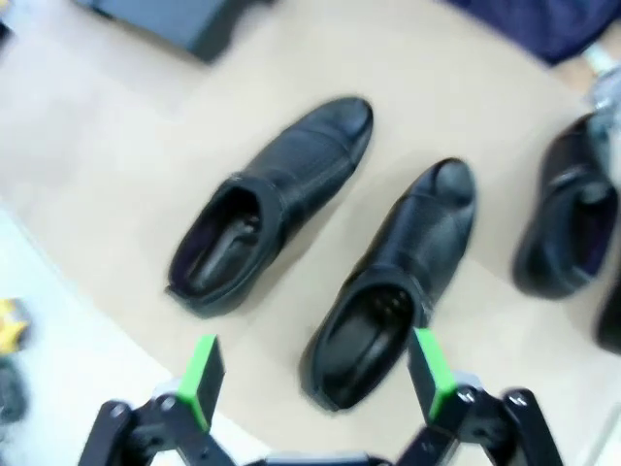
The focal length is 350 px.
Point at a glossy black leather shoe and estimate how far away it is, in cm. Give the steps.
Location: (389, 295)
Edge pixels: (359, 262), (432, 309)
Size in pixels = sqrt((432 - 359)^2 + (309 - 262)^2) = 87 px
Physical size ≈ 7.1 cm
Depth = focal length * physical size / size in pixels = 350 * 7.1 / 87 = 28.6 cm
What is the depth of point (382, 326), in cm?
27.0
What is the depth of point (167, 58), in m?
0.401
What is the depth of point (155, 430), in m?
0.088
